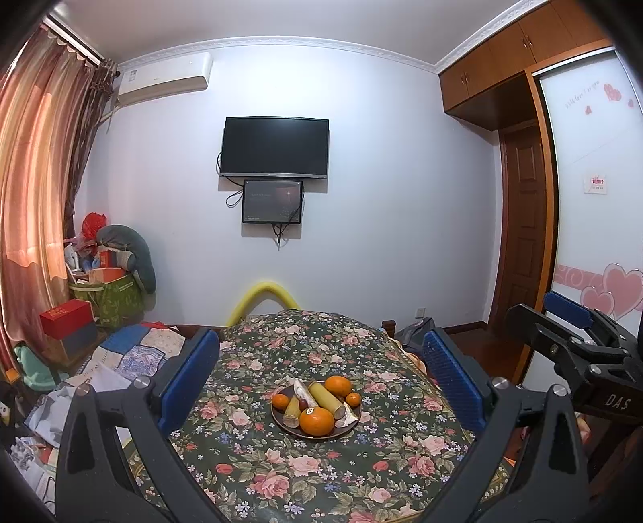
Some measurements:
Depth comparison between the dark round plate at (x=284, y=431) and the TV at (x=275, y=147): which is farther?
[1] the TV
[2] the dark round plate
[1]

Depth comparison between the cushion at (x=136, y=247) and pixel (x=475, y=281): which is farther?
[1] pixel (x=475, y=281)
[2] the cushion at (x=136, y=247)
[1]

Depth comparison between pixel (x=398, y=249) and pixel (x=128, y=348): which is farther?
[1] pixel (x=128, y=348)
[2] pixel (x=398, y=249)
[2]

Depth comparison between pixel (x=152, y=190) and pixel (x=328, y=344): which is farther?
[1] pixel (x=152, y=190)
[2] pixel (x=328, y=344)
[1]

Find the distance between the TV at (x=275, y=147) and the cushion at (x=136, y=247).
[1] 1.20 m
[2] 0.61 m
[1]

depth of pixel (x=264, y=194)
[1] 1.55 m
[2] 2.69 m
[1]

